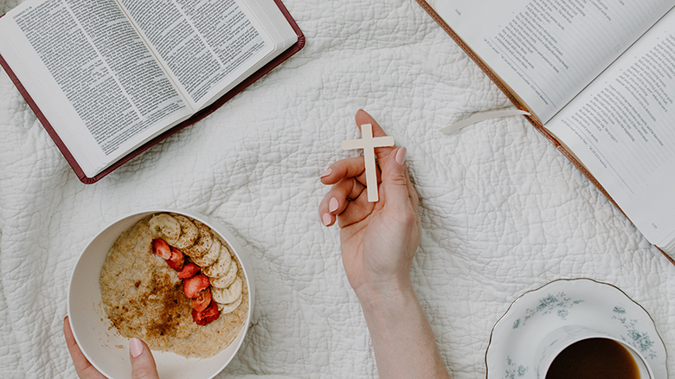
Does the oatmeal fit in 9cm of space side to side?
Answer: No
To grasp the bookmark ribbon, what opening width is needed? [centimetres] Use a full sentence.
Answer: Edge to edge, the bookmark ribbon spans 0.8cm.
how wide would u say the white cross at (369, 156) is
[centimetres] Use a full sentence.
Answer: To fit around the white cross at (369, 156), the fingers should spread 4.1cm.
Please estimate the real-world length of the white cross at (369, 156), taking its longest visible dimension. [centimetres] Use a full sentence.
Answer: The overall length of the white cross at (369, 156) works out to 6.4cm.
